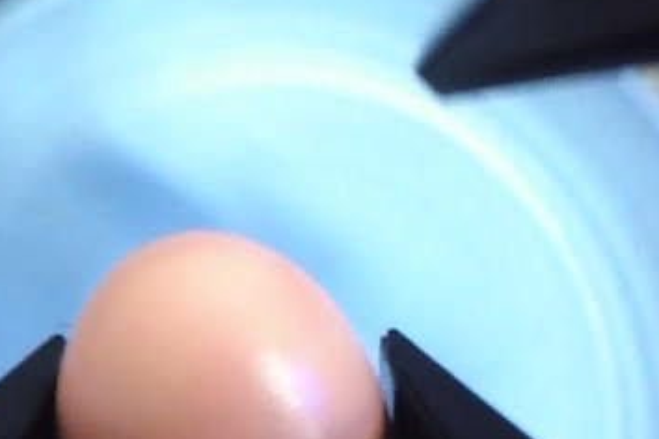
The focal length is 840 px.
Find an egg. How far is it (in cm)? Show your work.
Position in the image: (218, 395)
Edge pixels: (60, 431), (383, 406)
Size in the image = sqrt((383 - 60)^2 + (431 - 406)^2) = 324 px
Physical size: about 4.2 cm
Distance = focal length * physical size / size in the image = 840 * 4.2 / 324 = 10.9 cm
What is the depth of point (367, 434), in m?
0.108
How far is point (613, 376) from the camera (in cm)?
20.0
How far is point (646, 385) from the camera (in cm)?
19.9
